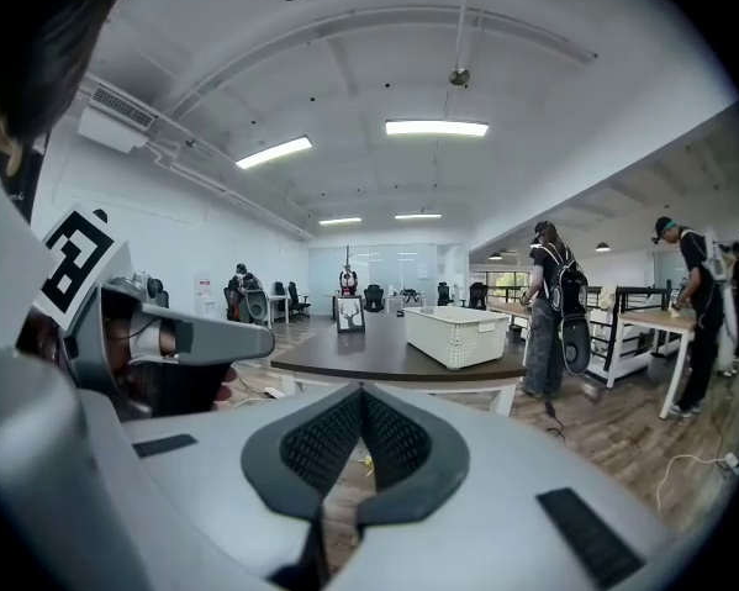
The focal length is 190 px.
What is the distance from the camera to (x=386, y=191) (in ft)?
15.184

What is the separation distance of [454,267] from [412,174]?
286.9 cm

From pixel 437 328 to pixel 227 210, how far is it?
4599 millimetres

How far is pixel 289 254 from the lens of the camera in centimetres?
538.5

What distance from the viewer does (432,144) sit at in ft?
9.168

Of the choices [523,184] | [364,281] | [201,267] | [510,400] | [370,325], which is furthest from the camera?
[364,281]

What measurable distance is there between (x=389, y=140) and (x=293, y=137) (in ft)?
5.710

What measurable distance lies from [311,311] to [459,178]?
5520 mm

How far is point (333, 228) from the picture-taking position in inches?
228.15

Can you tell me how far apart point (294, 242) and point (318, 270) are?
4.031 ft

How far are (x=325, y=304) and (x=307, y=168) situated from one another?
3.787m

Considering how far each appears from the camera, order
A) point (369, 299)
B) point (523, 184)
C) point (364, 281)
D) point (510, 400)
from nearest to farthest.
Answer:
point (510, 400), point (523, 184), point (369, 299), point (364, 281)

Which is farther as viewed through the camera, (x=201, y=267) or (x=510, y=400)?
(x=201, y=267)

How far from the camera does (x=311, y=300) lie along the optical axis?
229.20 inches

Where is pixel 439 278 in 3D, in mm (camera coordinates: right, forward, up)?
(2088, 5343, 511)

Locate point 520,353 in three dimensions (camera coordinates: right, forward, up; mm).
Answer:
(2315, 2368, -894)

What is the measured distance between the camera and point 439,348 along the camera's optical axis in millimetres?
543

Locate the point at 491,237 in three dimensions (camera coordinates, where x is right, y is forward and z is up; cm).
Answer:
(290.1, 388.3, 136.8)

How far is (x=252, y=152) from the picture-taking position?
2718mm

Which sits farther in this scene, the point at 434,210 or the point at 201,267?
the point at 434,210

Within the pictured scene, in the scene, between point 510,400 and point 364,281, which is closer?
point 510,400

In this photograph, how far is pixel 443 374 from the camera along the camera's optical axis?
1.557 feet

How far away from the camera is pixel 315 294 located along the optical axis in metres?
5.810
